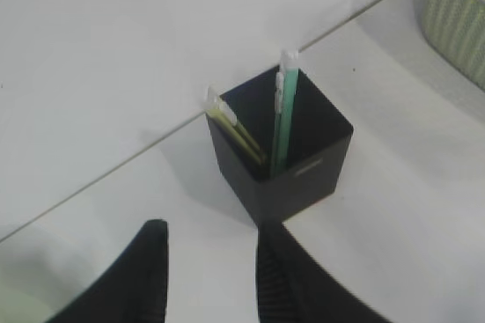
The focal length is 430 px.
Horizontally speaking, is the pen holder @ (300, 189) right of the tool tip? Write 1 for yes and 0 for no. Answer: 1
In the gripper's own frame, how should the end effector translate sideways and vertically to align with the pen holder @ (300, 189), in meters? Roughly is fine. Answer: right: 0.06 m / down: 0.07 m
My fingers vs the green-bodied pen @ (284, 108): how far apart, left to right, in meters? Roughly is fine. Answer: right: 0.05 m
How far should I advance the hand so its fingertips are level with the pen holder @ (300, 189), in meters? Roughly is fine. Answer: 0.17 m
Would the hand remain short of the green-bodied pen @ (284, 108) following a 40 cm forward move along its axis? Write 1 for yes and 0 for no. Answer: 0
